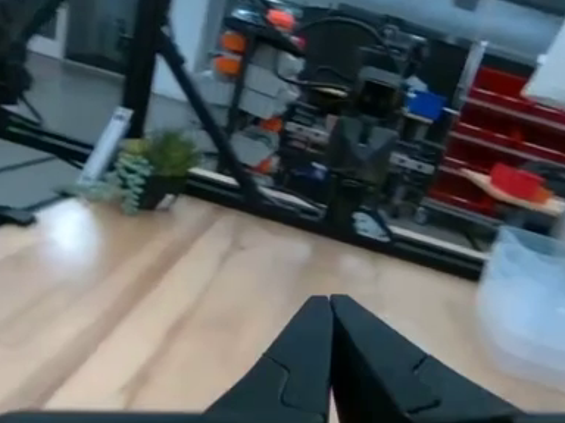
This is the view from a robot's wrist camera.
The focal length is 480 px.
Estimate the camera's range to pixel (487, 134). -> About 4.07 meters.
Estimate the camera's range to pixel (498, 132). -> About 4.06 meters.
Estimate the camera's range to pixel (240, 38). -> About 2.71 meters.
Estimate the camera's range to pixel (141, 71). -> About 0.74 meters.
